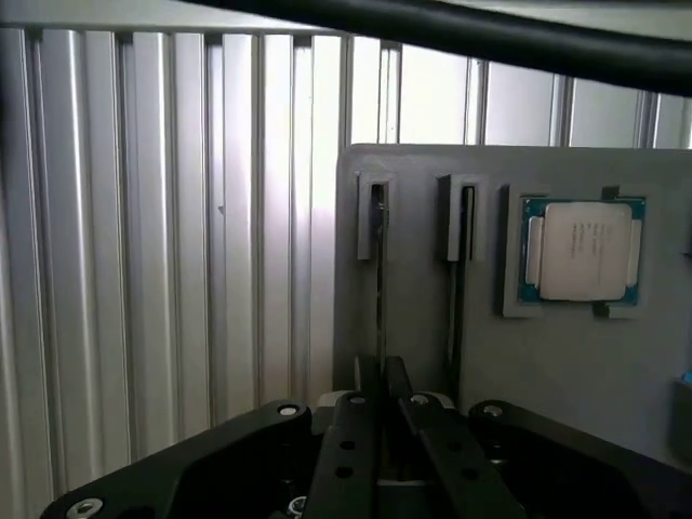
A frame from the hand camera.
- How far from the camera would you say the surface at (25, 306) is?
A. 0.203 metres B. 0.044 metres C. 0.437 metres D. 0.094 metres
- A
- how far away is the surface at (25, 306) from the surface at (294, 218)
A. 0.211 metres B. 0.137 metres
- B
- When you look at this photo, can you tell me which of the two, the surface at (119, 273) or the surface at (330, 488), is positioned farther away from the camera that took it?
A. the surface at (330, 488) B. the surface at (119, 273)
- B
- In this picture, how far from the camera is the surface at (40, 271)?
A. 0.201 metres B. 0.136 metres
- A
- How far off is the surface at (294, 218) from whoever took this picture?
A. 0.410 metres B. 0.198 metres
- B
